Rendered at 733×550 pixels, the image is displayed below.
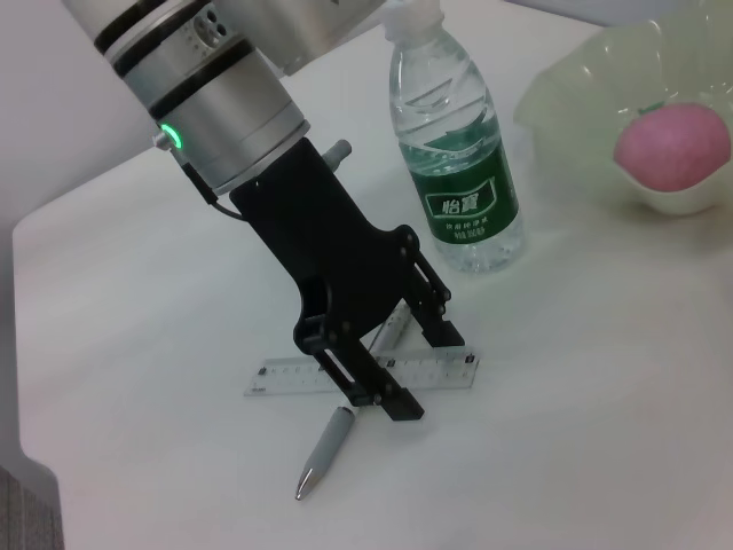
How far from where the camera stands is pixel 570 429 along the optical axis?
1.128 feet

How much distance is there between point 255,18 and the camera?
0.27m

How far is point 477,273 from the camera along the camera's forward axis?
45.2 cm

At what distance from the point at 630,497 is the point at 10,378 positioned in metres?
0.77

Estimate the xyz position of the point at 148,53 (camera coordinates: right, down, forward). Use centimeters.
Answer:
(-9.0, -8.9, 27.9)

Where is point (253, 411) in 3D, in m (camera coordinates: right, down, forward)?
(-0.074, 0.083, 0.428)

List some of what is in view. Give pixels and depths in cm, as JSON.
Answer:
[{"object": "ruler", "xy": [288, 376], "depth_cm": 44.2}, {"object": "bottle", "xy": [458, 172], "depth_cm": 40.0}, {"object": "pen", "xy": [323, 453], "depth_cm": 37.6}, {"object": "peach", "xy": [675, 142], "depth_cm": 39.8}]

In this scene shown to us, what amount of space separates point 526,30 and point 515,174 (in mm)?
259

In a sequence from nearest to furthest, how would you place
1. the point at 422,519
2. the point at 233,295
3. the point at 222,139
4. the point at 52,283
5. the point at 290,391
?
the point at 222,139, the point at 422,519, the point at 290,391, the point at 233,295, the point at 52,283

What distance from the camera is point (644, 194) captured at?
15.65 inches

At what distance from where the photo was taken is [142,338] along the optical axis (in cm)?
52.8

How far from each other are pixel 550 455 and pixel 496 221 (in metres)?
0.15

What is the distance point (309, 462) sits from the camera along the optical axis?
37.3 cm

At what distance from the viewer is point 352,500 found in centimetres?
35.6

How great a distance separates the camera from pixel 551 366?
37.7 centimetres

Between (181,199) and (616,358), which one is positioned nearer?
(616,358)

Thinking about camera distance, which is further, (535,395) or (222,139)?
(535,395)

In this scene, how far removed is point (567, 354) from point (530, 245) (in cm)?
10.0
